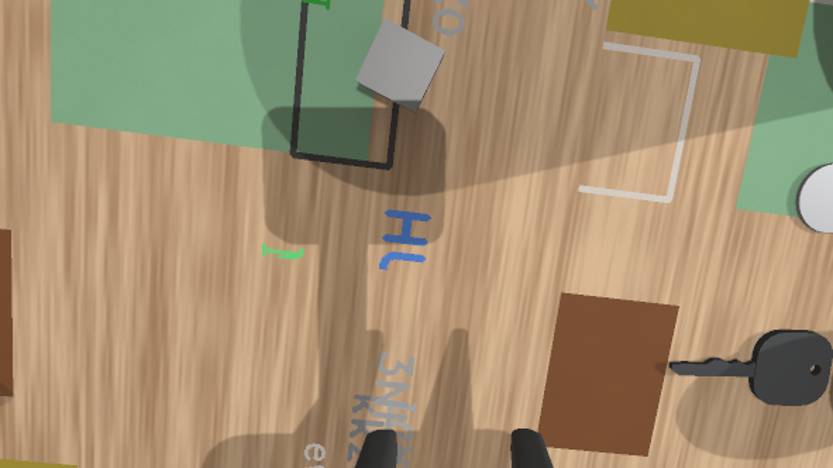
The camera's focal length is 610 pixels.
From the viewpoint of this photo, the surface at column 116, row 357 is 202mm away.
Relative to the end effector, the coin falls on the right.
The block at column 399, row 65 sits 103mm from the gripper's fingertips.
